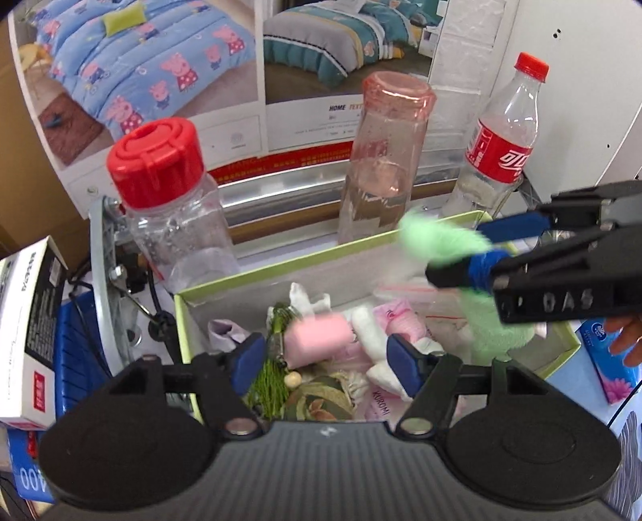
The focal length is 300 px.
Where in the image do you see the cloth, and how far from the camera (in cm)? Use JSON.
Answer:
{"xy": [441, 244], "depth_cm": 15.1}

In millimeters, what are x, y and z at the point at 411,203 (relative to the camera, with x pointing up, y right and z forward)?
(80, 103, 364)

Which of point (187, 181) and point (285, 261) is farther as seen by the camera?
point (285, 261)

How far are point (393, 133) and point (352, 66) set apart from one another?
12.0cm

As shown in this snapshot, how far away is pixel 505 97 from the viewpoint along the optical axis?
7.79 inches

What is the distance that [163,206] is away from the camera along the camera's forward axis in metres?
0.139

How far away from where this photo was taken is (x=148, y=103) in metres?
0.182

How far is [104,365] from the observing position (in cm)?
19.3

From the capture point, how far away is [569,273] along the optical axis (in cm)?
8.8

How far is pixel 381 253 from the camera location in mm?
240

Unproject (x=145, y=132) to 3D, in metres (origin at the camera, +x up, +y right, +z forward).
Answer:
(0.075, -0.103, 0.131)

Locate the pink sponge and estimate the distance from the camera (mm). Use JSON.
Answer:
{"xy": [319, 340], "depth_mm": 162}

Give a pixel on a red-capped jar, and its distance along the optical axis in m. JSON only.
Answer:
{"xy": [169, 204], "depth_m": 0.140}

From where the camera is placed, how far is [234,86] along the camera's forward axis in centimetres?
21.1

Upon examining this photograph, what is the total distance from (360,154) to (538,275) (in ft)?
0.510

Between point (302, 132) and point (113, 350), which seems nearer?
point (113, 350)

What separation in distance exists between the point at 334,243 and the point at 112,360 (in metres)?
0.244

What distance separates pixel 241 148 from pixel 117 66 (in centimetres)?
14.7

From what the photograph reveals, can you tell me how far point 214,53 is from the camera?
0.180 metres

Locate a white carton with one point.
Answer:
(28, 340)

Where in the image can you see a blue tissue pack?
(610, 360)

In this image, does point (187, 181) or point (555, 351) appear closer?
point (187, 181)

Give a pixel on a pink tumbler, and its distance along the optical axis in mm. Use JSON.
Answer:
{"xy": [385, 160], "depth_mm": 207}
